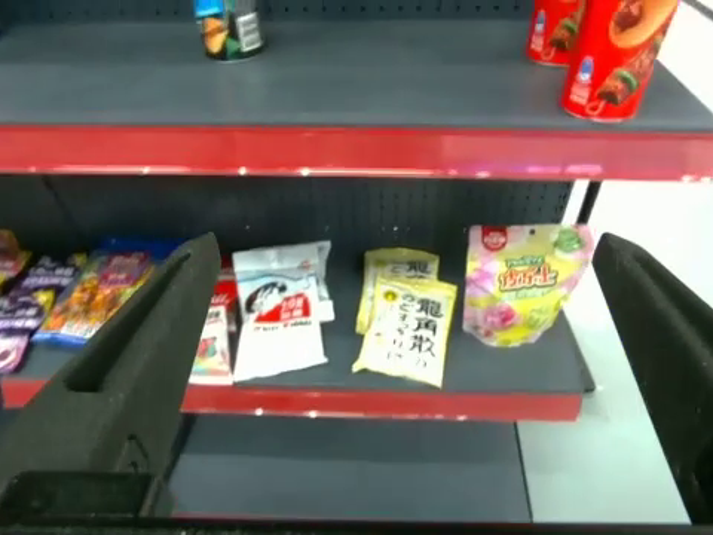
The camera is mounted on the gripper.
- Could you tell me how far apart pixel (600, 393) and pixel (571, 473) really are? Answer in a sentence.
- The direct distance between pixel (600, 393) and pixel (571, 473) works out to 22.9 cm.
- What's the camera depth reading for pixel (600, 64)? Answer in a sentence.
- The distance between the camera and pixel (600, 64) comes out to 37.7 cm.
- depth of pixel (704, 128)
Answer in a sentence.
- The photo places pixel (704, 128) at a depth of 39.2 cm.
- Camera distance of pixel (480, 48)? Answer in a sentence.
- Pixel (480, 48) has a depth from the camera of 53.8 cm.
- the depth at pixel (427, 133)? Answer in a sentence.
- The distance between the camera and pixel (427, 133) comes out to 40.3 cm.
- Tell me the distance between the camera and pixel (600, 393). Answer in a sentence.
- Seen from the camera, pixel (600, 393) lies at a depth of 119.0 cm.
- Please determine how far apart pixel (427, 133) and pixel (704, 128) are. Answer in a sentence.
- The segment joining pixel (427, 133) and pixel (704, 128) has a length of 22.6 cm.
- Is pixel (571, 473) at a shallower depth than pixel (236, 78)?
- no
